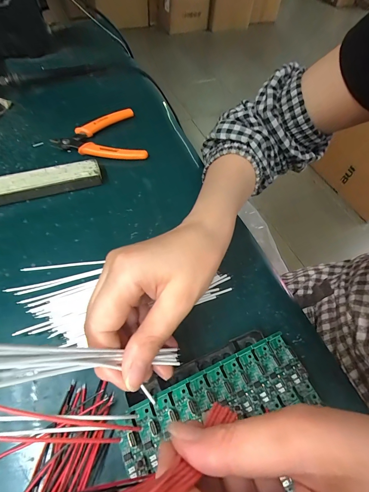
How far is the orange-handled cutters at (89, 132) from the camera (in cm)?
35.2
